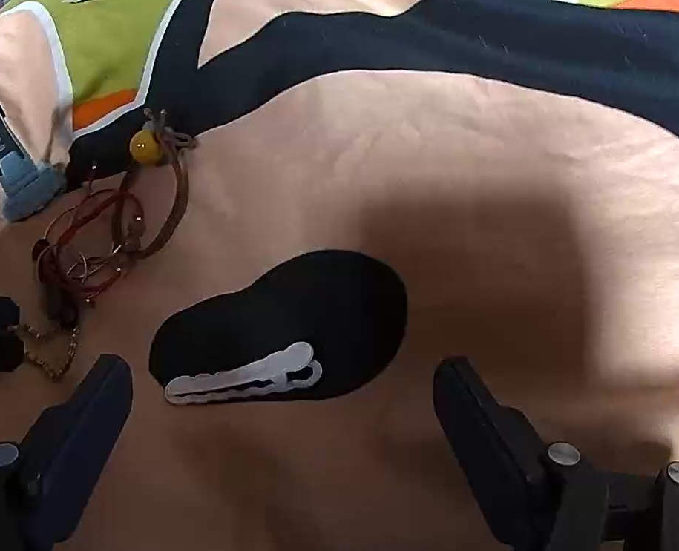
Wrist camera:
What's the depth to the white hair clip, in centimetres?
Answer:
15.4
